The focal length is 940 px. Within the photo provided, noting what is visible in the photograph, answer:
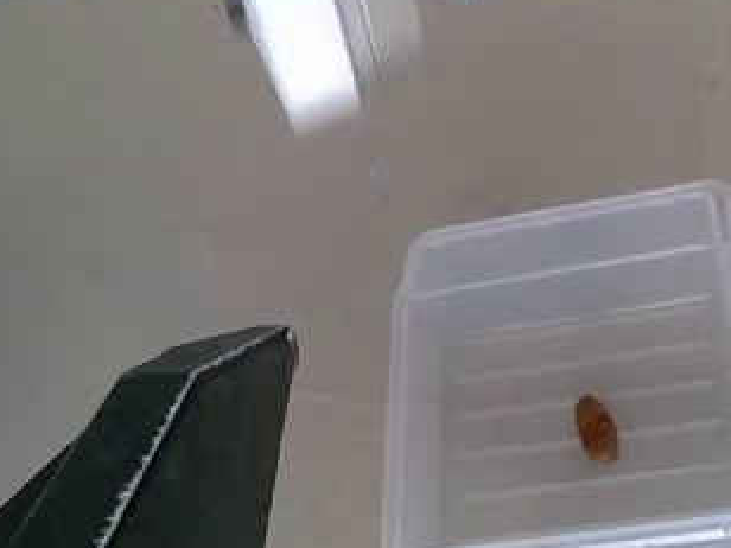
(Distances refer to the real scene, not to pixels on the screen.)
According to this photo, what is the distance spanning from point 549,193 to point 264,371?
24.0 cm

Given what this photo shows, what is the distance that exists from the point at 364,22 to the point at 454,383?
0.161m

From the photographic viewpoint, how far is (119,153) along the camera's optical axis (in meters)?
0.418

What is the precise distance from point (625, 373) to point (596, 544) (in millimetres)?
59

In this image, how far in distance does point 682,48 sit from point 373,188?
12.6 centimetres

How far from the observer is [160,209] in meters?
0.389

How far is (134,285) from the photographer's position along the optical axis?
368 mm

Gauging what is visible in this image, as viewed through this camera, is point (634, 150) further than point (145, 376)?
Yes

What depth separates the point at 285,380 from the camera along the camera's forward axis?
0.341 ft

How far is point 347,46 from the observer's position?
0.149 metres

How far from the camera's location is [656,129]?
31.7 centimetres

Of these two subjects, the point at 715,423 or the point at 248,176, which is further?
the point at 248,176

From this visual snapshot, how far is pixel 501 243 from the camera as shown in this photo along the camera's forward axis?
11.92 inches

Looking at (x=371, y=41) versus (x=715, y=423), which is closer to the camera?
(x=371, y=41)

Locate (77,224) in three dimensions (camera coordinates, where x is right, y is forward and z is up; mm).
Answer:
(-115, 401, 20)

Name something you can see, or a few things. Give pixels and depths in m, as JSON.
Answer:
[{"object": "box", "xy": [499, 473], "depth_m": 0.266}]

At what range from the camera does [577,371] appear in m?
0.276

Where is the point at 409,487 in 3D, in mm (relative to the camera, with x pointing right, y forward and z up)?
(13, 270, -61)
